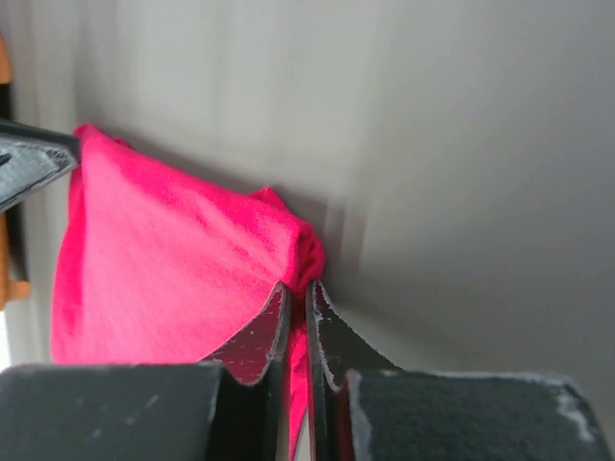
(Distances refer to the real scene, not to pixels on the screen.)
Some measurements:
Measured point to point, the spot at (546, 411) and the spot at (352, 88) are 11.4 cm apart.
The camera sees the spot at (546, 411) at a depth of 3.1 cm.
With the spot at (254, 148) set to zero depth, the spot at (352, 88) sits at -3.7 cm.
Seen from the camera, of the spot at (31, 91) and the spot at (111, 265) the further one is the spot at (31, 91).
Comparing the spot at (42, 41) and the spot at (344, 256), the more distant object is the spot at (42, 41).
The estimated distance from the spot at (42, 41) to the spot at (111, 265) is 21.3 cm.
